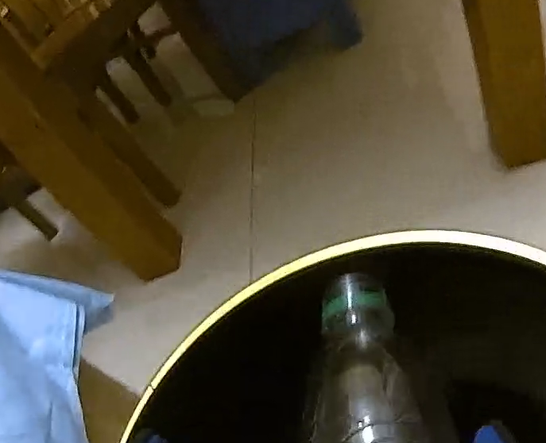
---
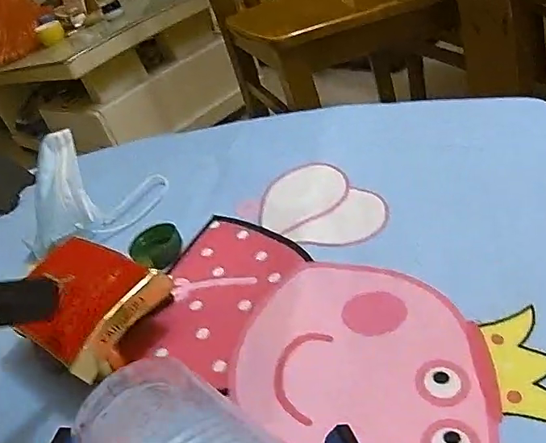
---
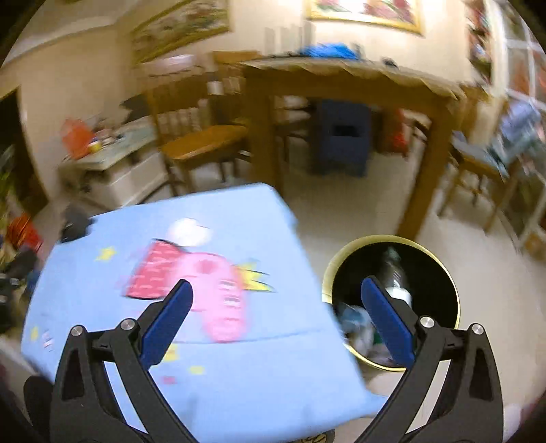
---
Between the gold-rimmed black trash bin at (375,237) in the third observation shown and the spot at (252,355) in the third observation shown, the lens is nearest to the spot at (252,355) in the third observation shown.
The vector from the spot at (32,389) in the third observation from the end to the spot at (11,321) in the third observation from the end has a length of 2.6 inches.
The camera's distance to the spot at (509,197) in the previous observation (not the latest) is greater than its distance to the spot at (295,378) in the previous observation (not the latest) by 2.3 inches.
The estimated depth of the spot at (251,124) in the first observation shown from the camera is 46.5 inches.
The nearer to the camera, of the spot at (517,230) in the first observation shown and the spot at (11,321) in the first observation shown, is the spot at (11,321) in the first observation shown.
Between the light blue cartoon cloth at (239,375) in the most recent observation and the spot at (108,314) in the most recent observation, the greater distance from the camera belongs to the spot at (108,314) in the most recent observation.
